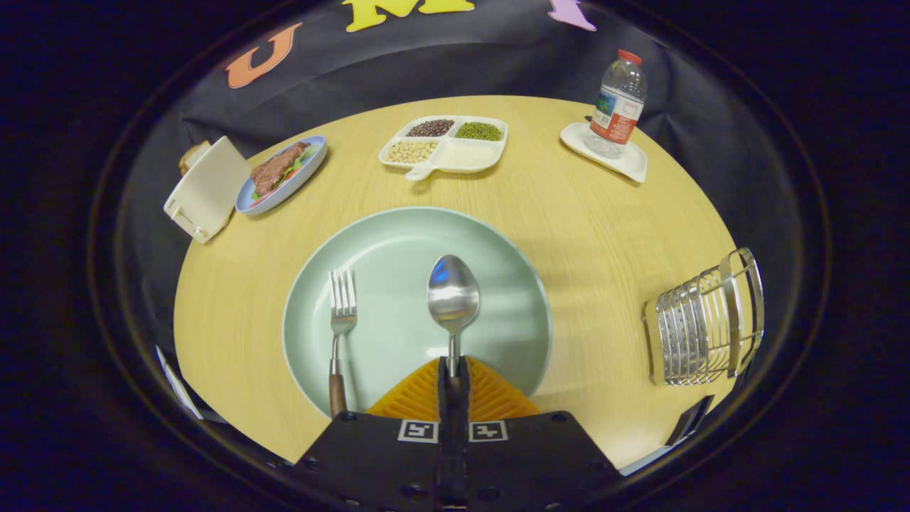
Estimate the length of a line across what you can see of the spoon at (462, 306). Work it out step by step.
True size ≈ 3.7 cm
Endpoints: (432, 317), (480, 301)
Apparent size = √((480 - 432)² + (317 - 301)²) = 51 px
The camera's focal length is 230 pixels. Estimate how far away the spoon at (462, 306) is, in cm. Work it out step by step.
Distance from the camera = focal length · true size / apparent size = 230 · 3.7 / 51 = 16.7 cm
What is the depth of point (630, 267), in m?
0.182
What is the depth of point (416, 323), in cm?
16.6
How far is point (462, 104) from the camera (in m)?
0.395
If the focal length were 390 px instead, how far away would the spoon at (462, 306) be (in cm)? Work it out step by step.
Distance from the camera = focal length · true size / apparent size = 390 · 3.7 / 51 = 28.3 cm
